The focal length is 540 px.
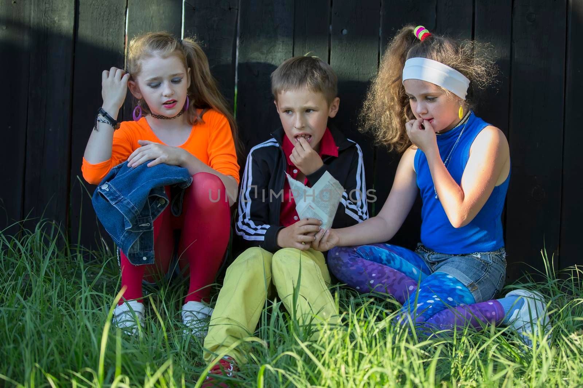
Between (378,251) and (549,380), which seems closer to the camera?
(549,380)

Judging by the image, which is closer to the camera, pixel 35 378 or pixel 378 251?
pixel 35 378

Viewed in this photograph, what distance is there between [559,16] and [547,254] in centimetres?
120

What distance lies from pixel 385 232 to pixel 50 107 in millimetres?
1757

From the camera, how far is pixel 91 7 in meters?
2.70

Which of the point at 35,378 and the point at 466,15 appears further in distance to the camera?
the point at 466,15

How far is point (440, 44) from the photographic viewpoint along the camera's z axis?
2.31 meters

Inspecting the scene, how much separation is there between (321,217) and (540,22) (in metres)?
1.56

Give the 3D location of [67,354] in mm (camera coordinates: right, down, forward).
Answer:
(-637, 456, 1546)

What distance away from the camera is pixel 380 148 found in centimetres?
278

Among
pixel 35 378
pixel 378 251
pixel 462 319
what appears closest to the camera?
pixel 35 378

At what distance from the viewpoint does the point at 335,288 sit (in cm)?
235

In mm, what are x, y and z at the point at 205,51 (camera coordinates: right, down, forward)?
(-433, -716, 2729)

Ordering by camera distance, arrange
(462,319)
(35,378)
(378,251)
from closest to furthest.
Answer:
(35,378), (462,319), (378,251)

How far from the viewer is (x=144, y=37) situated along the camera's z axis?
2.46 meters

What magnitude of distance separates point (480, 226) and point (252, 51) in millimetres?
1385

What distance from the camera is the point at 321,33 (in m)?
2.74

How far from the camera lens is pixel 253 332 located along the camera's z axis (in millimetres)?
1848

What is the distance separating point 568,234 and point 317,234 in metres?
1.41

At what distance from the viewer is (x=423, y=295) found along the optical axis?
6.72 ft

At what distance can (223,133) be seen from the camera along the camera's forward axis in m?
2.51

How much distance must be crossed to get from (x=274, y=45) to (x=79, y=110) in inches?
40.8

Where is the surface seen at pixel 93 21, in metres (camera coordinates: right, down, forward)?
(-0.99, -0.86, 2.70)
